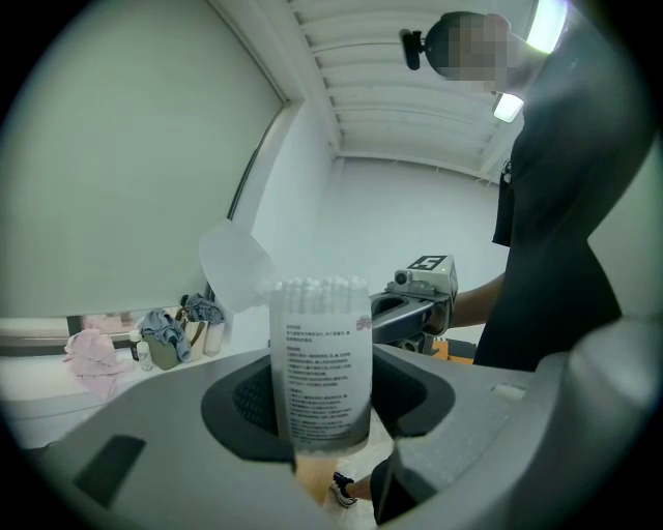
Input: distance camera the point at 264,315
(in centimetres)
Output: 132.5 centimetres
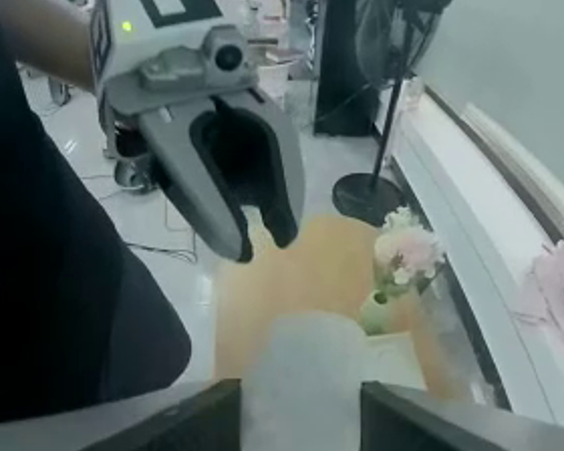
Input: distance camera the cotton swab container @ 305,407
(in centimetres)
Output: 9.3 centimetres
